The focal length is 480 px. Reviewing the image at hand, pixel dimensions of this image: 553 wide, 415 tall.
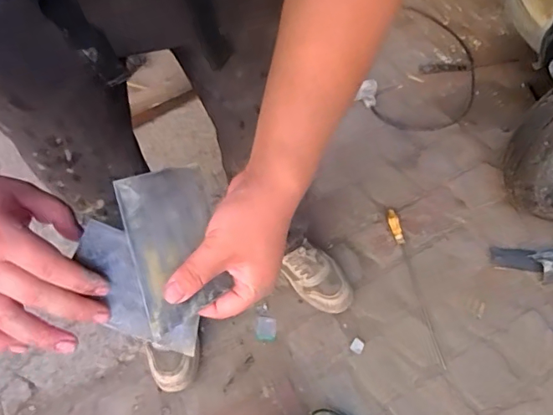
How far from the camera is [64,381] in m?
0.99

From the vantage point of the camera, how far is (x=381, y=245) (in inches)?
45.11

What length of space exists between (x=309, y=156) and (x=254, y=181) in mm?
48

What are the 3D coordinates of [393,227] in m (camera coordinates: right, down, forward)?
(0.279, 0.047, 1.157)

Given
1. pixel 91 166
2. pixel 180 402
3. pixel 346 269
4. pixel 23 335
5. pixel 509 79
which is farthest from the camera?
pixel 509 79

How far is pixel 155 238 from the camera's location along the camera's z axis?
1.297 ft

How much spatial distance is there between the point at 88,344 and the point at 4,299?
2.467 feet

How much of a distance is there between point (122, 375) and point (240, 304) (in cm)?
73.4

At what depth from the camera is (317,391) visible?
0.98 metres

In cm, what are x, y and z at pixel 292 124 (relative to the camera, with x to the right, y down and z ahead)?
(1.3, -6.7, 38.5)

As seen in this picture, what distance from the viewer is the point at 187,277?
372 mm

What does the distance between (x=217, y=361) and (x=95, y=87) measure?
647mm

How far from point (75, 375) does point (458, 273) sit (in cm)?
86.3

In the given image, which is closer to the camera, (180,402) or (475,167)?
(180,402)

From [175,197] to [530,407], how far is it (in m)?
0.88

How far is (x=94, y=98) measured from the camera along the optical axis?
0.60m

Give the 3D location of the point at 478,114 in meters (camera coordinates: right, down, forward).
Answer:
(0.548, -0.254, 1.325)

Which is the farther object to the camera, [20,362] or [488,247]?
[488,247]

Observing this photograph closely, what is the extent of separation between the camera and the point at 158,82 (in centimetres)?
133.2

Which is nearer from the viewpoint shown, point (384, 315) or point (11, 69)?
point (11, 69)

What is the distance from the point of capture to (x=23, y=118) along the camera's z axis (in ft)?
1.89

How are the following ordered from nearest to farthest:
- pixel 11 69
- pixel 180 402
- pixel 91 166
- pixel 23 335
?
pixel 23 335, pixel 11 69, pixel 91 166, pixel 180 402

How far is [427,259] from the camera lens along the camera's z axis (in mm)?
1118
